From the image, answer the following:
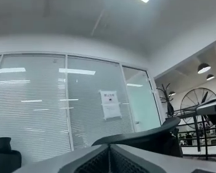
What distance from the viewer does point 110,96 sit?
1513mm

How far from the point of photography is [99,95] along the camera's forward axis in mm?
1427

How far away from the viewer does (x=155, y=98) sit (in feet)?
6.747

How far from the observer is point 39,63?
1.167 m

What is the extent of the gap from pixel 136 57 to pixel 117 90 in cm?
119.8

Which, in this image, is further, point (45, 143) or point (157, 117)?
point (157, 117)

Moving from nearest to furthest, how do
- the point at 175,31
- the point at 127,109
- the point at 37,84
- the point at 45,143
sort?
1. the point at 45,143
2. the point at 37,84
3. the point at 127,109
4. the point at 175,31

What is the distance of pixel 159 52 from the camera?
2.172 metres

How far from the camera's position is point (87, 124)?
1159 mm

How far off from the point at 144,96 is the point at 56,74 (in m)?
1.752

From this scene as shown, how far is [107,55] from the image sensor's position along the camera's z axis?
1839 mm

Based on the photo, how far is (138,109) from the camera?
1751 millimetres

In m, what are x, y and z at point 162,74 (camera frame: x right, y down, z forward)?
(1.355, -0.317, 2.119)

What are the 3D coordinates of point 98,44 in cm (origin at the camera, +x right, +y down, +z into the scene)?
(-19.0, -88.3, 186.5)

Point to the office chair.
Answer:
(160, 133)

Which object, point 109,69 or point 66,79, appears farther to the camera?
point 109,69

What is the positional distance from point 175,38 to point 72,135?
2800 millimetres

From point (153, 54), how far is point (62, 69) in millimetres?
2255
